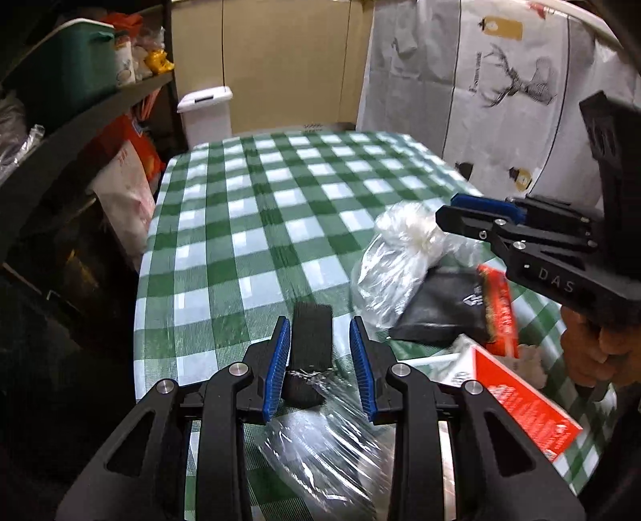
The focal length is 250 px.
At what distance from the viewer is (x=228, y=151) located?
1.191ft

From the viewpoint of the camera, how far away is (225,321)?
0.17m

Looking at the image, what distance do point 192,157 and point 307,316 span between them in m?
0.36

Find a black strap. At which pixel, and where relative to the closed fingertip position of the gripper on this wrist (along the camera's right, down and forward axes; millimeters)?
(312,336), offset (-5, 9, 7)

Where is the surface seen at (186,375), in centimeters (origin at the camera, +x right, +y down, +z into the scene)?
(-9.6, 8.1, 14.2)

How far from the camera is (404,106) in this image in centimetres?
71.7

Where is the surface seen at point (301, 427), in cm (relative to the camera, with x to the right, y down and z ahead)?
(-1.2, 10.4, 12.9)

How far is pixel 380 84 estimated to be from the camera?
788 mm

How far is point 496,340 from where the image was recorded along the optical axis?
146 millimetres

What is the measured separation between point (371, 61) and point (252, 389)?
3.833 ft

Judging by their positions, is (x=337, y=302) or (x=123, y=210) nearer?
(x=337, y=302)

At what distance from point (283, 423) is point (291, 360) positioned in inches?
1.87

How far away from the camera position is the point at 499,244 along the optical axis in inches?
4.21

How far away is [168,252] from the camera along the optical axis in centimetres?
21.4

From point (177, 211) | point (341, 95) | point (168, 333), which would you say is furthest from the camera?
point (341, 95)

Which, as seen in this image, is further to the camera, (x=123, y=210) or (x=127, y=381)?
(x=123, y=210)

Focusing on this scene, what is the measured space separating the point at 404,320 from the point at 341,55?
1.18 m

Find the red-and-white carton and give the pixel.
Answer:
(521,404)

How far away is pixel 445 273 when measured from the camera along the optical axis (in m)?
0.20
